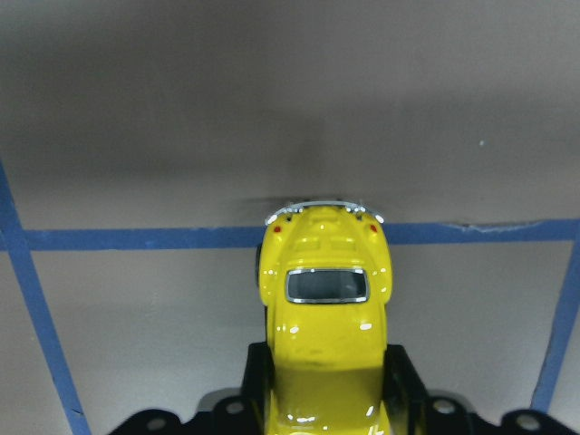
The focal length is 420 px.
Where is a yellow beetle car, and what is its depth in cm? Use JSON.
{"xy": [323, 267], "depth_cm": 13.8}
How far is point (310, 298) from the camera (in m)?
0.137
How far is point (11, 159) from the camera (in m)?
0.164
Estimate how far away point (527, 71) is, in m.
0.146
